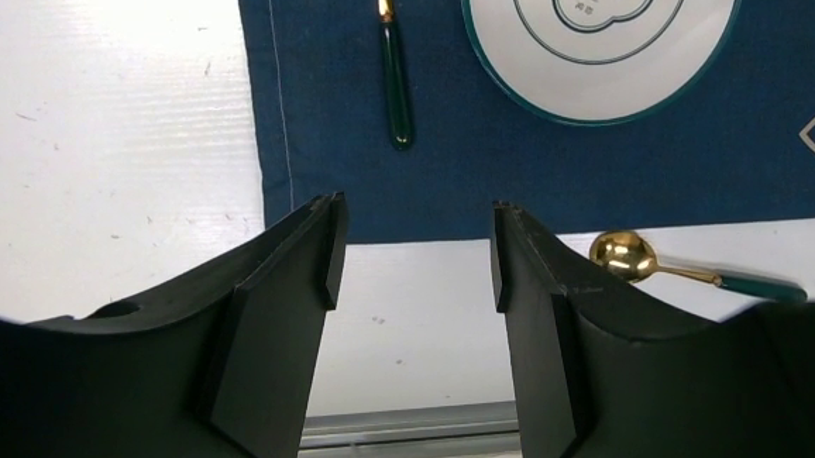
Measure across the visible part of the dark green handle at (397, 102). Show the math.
Actual span ≈ 8.2 cm
Edge pixels: (387, 21), (404, 148)
Span in pixels = √((404 − 387)² + (148 − 21)²) = 128 px
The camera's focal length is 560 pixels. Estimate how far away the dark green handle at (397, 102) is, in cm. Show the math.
Depth = focal length × actual span ÷ span in pixels = 560 × 8.2 ÷ 128 = 35.9 cm
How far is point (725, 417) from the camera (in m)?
0.038
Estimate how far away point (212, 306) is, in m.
0.076
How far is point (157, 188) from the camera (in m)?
0.363
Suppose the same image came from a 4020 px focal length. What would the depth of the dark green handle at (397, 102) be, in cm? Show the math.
Depth = focal length × actual span ÷ span in pixels = 4020 × 8.2 ÷ 128 = 257.5 cm
